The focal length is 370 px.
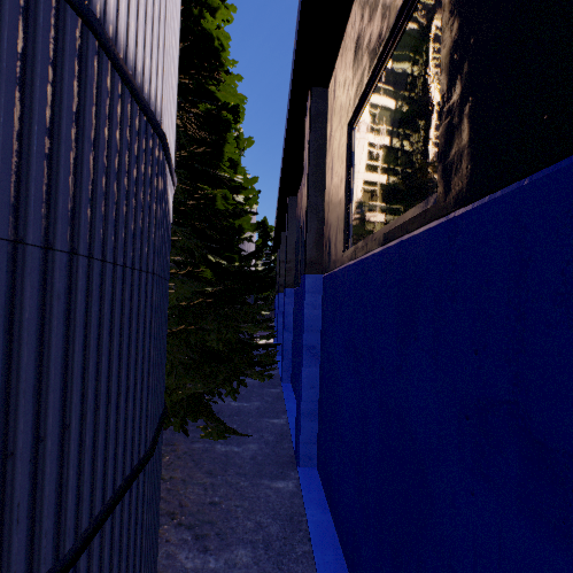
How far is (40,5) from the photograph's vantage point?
5.94 ft

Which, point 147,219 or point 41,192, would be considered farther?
point 147,219

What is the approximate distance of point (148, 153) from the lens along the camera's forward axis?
3.29 m

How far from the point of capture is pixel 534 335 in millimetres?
1975

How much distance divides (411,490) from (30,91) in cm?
412

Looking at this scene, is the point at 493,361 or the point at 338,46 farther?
the point at 338,46

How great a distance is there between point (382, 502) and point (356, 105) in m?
6.20

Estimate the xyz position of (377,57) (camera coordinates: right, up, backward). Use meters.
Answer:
(1.30, 3.26, -5.34)

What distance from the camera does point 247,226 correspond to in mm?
15225

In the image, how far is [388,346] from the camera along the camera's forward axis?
4308 millimetres

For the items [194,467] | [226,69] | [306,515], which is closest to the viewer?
[306,515]

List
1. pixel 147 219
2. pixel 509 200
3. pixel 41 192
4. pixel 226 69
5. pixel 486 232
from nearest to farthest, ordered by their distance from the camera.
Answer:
1. pixel 41 192
2. pixel 509 200
3. pixel 486 232
4. pixel 147 219
5. pixel 226 69

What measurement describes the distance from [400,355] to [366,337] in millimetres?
1324

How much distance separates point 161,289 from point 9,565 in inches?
109

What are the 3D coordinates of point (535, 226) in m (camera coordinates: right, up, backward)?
(1.37, 0.33, -2.01)

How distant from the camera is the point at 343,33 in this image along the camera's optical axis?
794cm

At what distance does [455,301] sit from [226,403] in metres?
13.9

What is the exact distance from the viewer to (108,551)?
2632 mm

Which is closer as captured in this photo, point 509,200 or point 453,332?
point 509,200

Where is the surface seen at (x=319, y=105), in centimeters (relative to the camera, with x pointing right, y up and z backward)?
(89, 480, -989)

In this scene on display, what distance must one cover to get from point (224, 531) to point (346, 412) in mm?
3263

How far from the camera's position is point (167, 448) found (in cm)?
1051

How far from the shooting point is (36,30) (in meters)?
1.78
